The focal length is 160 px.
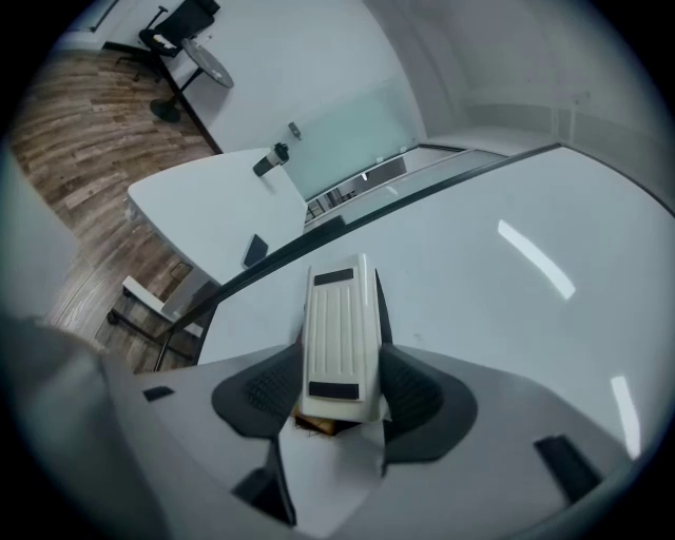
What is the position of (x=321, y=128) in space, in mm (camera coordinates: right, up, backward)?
(-211, 1551, -1418)

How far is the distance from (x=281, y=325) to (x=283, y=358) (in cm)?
10.5

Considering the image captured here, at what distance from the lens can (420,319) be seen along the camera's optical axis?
0.355 ft

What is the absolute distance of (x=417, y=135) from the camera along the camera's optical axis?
1516 mm

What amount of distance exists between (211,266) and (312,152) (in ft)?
5.939

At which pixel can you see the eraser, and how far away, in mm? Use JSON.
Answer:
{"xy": [342, 335], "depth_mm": 92}

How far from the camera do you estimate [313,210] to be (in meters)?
2.199

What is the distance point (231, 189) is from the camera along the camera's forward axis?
0.498 metres

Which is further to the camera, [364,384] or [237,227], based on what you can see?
[237,227]

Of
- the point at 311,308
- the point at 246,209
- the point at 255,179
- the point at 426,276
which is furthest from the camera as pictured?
the point at 255,179

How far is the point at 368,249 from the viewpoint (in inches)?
7.26

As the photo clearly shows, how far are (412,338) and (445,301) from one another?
0.123ft

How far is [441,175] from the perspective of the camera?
2.773 feet

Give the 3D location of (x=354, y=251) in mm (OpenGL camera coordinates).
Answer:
(18, 21, -193)

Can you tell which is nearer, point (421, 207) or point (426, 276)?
point (426, 276)

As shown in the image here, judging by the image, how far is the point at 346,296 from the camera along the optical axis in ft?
0.330

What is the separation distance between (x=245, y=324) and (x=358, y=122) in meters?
2.135

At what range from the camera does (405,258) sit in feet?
0.493

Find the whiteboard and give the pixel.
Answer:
(506,284)
